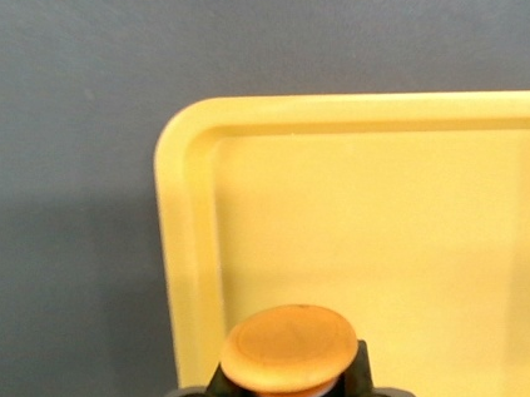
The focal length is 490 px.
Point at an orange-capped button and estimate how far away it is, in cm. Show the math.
Position in the image: (286, 352)
Endpoints: (222, 353), (356, 353)
Span in the image = 356 - 222 = 134 px
True span ≈ 3.7 cm
Depth = focal length · true span / span in the image = 490 · 3.7 / 134 = 13.5 cm
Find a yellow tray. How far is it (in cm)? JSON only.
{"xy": [456, 221], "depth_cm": 30.5}
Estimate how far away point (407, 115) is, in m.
0.260
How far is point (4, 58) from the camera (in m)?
0.272
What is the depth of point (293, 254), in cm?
30.4
